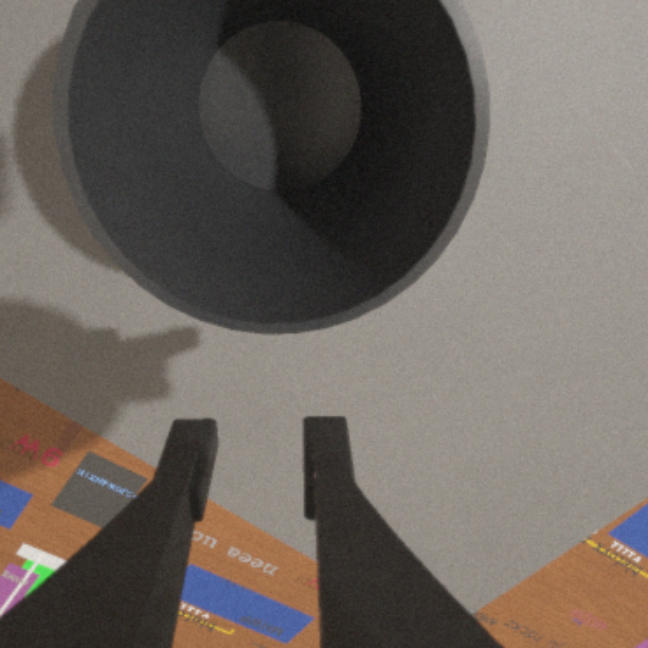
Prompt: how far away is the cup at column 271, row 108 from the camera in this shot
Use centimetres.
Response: Approximately 16.5 centimetres

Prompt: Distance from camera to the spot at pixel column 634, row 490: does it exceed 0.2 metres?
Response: Yes

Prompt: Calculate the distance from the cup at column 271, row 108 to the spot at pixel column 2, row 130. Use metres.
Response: Approximately 0.098 metres

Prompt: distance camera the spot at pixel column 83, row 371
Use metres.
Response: Approximately 0.218 metres

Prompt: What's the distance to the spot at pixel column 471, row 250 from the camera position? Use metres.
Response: Approximately 0.201 metres

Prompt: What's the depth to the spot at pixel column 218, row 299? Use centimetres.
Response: Approximately 12.2 centimetres

